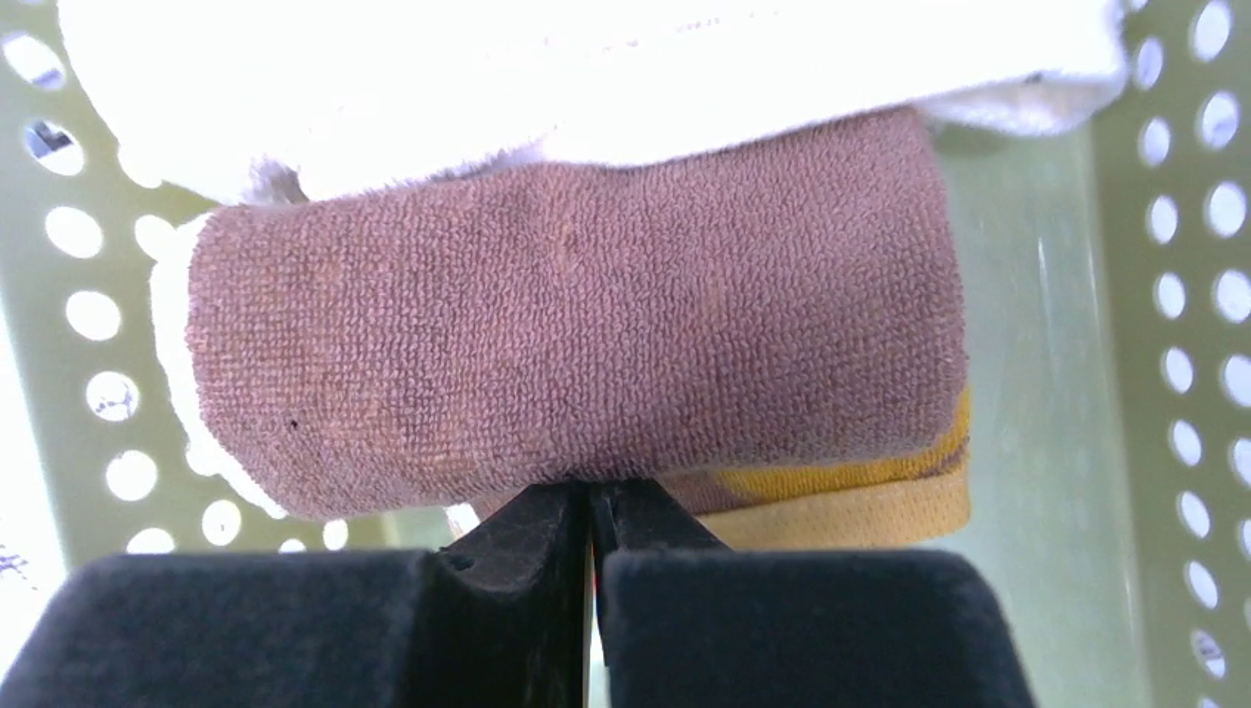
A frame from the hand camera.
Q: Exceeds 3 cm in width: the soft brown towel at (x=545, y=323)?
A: Yep.
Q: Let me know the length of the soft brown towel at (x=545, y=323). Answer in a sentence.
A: It's about 11.6 cm long.
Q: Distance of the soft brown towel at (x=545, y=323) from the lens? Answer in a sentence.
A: It's roughly 9.7 cm from the lens.
